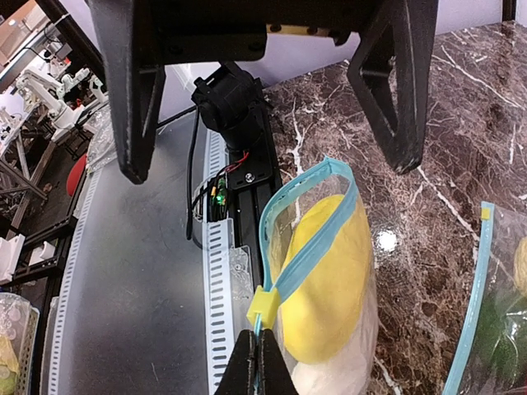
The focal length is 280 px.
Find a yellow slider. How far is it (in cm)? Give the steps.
Pixel: (263, 309)
Edges: (250, 303), (277, 311)
Size in the image = sqrt((277 - 250)^2 + (311 - 303)^2) = 28 px
Real size ≈ 1.0 cm
Depth = focal length * real size / size in the image = 280 * 1.0 / 28 = 10.0 cm
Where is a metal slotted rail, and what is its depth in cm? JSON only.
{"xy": [219, 271], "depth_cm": 36.3}
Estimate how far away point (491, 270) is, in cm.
20.9
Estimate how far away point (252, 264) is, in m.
0.351
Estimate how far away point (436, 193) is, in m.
0.300
